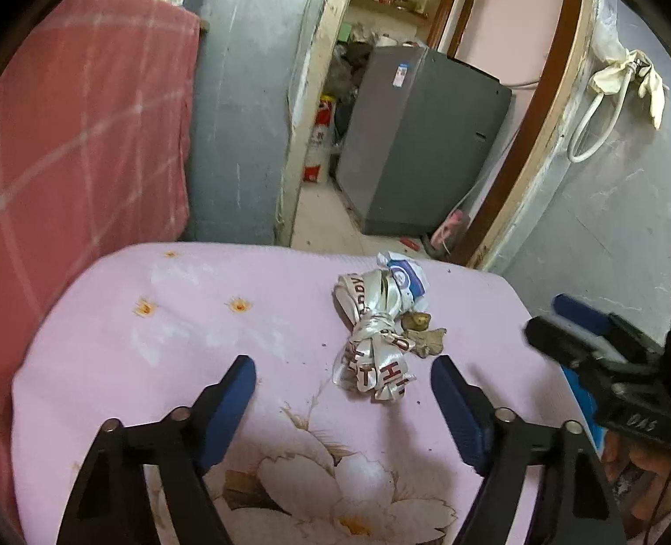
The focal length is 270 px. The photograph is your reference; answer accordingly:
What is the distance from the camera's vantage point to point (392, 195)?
3.520 feet

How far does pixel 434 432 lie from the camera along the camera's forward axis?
127mm

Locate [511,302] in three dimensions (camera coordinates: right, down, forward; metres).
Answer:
(0.187, 0.029, 0.240)

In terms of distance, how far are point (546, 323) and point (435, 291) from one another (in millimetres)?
118

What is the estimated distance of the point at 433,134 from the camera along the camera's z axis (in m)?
0.895

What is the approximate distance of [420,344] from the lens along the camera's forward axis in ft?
0.580

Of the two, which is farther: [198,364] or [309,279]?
[309,279]

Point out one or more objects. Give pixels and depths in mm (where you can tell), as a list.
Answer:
- red checked cloth [85, 123]
- grey wall [611, 211]
- grey appliance [418, 145]: 920 mm
- pink floral cloth [172, 326]: 135 mm
- blue-and-white wrapper [405, 277]: 179 mm
- white hose [616, 118]

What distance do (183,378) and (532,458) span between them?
0.154m

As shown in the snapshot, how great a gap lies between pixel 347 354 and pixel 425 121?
3.223ft

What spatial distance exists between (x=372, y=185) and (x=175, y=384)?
1.061 m

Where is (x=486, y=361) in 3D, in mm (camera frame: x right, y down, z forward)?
(116, 67, 174)

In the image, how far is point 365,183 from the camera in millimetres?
1121

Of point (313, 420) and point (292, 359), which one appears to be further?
point (292, 359)

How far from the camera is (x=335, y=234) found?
1160 mm

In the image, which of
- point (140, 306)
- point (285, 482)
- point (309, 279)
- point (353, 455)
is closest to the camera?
point (285, 482)

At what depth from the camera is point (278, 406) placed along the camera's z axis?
0.126 metres

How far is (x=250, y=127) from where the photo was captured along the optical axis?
472 mm
